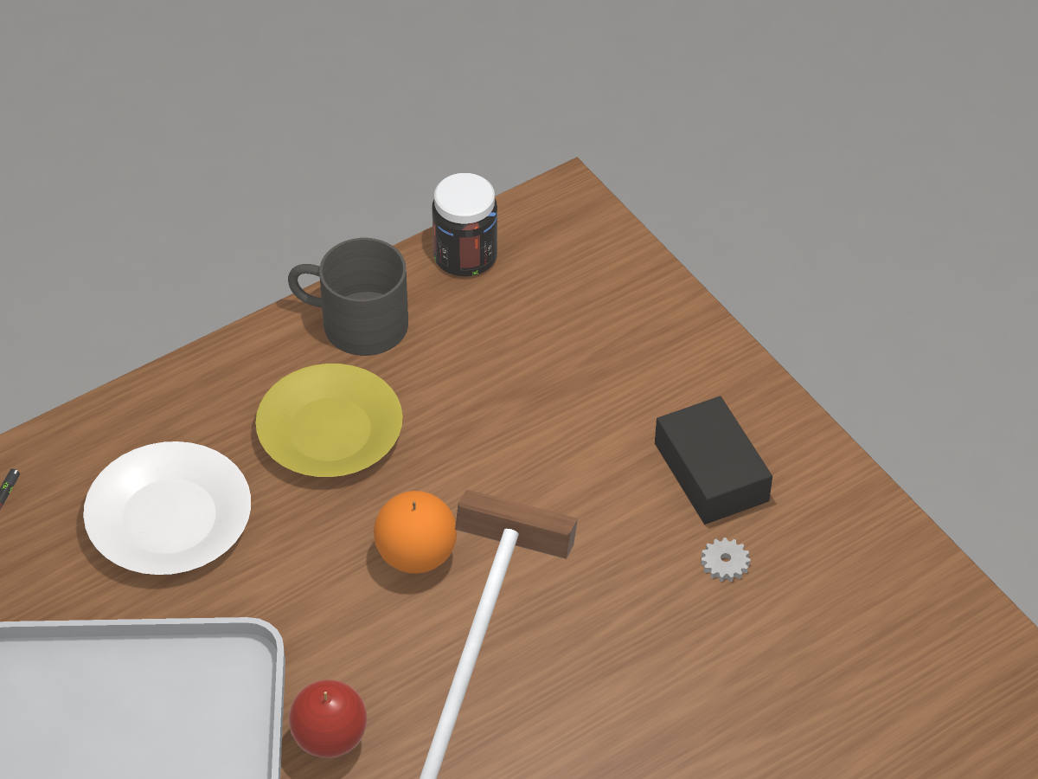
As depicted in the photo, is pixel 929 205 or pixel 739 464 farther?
pixel 929 205

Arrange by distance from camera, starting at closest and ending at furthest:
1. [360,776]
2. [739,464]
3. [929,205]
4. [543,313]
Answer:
[360,776]
[739,464]
[543,313]
[929,205]

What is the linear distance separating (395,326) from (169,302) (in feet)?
4.535

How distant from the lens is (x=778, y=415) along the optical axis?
2436mm

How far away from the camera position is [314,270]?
2462 mm

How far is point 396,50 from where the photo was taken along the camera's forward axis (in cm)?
415.7

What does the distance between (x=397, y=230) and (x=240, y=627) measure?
170.1cm

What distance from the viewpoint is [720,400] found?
2395 millimetres

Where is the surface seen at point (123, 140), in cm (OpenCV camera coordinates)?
(-64.6, -40.6, 401.4)

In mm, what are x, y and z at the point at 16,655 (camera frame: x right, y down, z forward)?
(-458, 243, 2245)

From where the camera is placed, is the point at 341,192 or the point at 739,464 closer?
the point at 739,464

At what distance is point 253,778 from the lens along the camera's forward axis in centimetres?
216.4

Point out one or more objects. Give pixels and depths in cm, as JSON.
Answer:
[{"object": "jar", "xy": [464, 224], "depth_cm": 249.2}, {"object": "plate", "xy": [167, 508], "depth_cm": 235.3}]

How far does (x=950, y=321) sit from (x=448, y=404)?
152.2cm

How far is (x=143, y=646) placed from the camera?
2253mm

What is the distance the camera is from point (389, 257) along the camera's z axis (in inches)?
97.67

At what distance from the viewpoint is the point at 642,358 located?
8.146ft

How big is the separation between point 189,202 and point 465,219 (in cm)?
152.2
